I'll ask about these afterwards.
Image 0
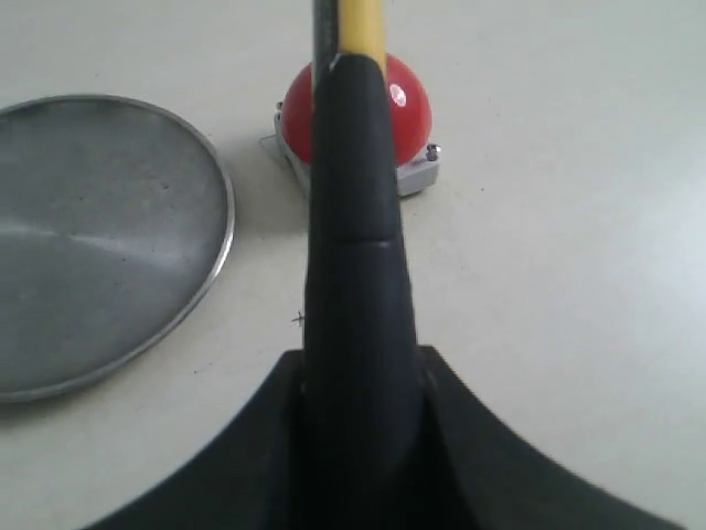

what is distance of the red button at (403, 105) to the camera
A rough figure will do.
302 mm

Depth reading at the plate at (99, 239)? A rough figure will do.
315 mm

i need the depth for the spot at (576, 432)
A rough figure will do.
273 mm

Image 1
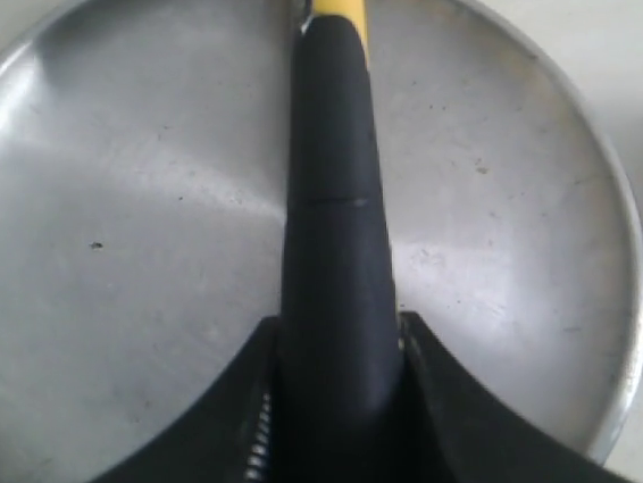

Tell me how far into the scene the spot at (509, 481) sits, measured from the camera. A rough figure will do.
62 mm

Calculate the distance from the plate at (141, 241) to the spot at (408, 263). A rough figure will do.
77 mm

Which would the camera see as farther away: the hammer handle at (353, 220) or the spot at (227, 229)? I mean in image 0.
the spot at (227, 229)

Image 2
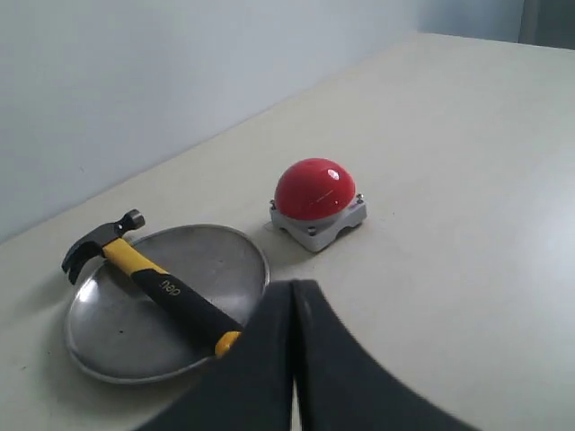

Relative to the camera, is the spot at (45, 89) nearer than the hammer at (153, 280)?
no

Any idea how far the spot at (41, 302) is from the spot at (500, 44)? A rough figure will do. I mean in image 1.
160 mm

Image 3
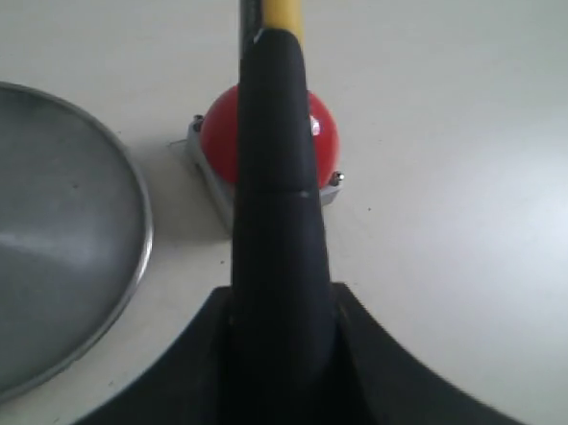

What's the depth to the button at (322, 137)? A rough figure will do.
286 mm

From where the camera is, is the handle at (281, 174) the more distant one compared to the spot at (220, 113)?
no

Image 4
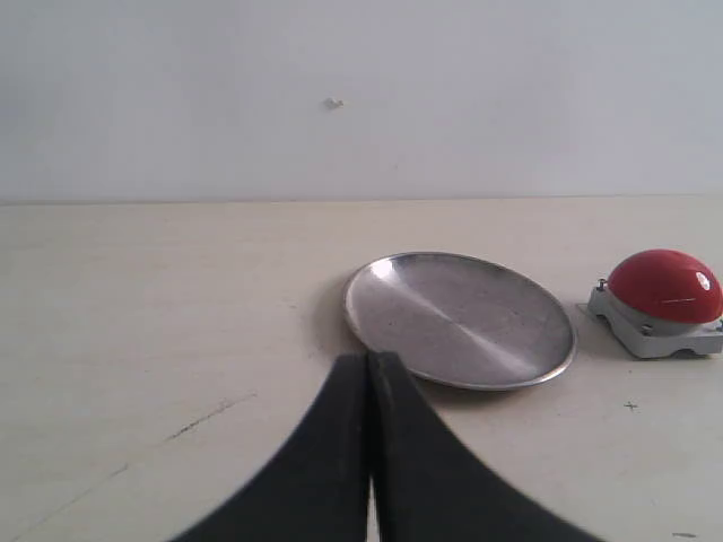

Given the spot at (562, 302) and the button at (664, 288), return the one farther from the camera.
the spot at (562, 302)

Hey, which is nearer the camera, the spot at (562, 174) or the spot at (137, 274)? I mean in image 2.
the spot at (137, 274)

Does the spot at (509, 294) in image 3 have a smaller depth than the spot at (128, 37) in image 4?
yes

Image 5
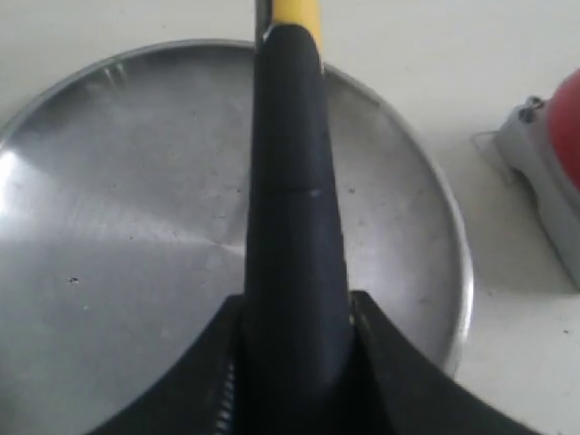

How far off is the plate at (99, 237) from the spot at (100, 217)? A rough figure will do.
9 mm

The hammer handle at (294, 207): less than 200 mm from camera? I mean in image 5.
yes

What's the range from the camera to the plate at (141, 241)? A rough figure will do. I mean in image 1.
160 mm

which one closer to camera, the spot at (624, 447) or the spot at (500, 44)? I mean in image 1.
the spot at (624, 447)

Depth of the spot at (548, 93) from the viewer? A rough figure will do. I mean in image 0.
409 mm

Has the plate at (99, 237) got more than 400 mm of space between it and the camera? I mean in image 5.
no

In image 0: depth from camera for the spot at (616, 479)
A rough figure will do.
262 mm

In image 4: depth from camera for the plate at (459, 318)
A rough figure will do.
491 mm

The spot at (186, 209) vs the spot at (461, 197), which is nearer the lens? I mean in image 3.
the spot at (186, 209)

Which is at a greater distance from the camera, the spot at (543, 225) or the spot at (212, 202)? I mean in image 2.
the spot at (212, 202)

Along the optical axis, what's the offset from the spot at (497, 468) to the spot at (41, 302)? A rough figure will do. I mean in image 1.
85 mm

